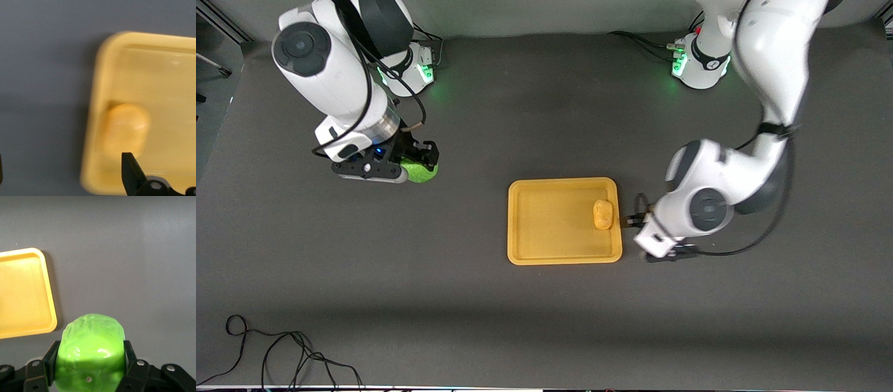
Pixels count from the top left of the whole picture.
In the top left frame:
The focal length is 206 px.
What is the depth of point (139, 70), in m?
0.295
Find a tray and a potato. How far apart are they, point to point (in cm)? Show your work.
Tray: pixel (190, 92), depth ≈ 31.2 cm
Potato: pixel (126, 128), depth ≈ 27.8 cm
Difference in the image plane ≈ 11.7 cm
Depth difference = 31.2 - 27.8 = 3.4 cm
Straight-line distance = √(difference in the image plane² + depth difference²) = √(11.7² + 3.4²) = 12.2 cm
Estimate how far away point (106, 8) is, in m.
0.265
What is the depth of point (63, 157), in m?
0.351
